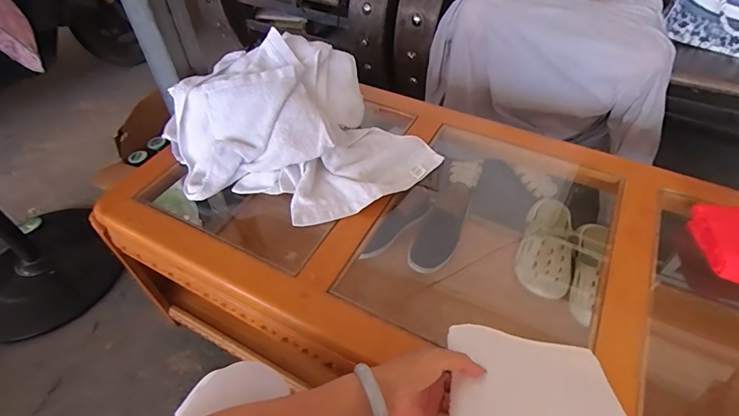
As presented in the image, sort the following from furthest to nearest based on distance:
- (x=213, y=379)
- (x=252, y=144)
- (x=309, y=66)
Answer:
(x=309, y=66) → (x=252, y=144) → (x=213, y=379)

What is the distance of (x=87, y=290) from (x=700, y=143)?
1.710 meters

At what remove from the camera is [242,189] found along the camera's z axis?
0.725m

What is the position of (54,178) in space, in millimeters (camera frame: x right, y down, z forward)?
(-988, -92, 1281)

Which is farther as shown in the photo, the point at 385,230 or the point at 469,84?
the point at 469,84

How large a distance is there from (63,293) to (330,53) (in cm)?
86.8

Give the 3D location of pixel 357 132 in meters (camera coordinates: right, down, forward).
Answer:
(-0.023, -0.150, 0.806)

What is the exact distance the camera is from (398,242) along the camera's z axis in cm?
100.3

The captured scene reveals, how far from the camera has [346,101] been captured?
2.682ft

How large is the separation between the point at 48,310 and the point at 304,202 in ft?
2.501

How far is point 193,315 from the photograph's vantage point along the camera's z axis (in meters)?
0.883

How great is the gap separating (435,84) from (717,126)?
791 mm

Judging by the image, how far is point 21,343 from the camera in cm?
95.0

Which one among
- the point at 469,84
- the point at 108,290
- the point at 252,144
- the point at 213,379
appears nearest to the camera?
the point at 213,379

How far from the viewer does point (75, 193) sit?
50.12 inches

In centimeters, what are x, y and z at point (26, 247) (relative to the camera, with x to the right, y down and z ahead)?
(-85.2, 9.8, 101.4)

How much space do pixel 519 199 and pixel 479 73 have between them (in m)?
0.385

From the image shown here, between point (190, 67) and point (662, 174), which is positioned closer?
point (662, 174)

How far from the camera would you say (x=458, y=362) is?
421 millimetres

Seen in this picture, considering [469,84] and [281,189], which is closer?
[281,189]

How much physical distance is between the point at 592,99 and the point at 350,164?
69.9 centimetres

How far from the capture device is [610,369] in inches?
20.30

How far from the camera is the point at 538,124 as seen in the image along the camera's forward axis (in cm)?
118.6
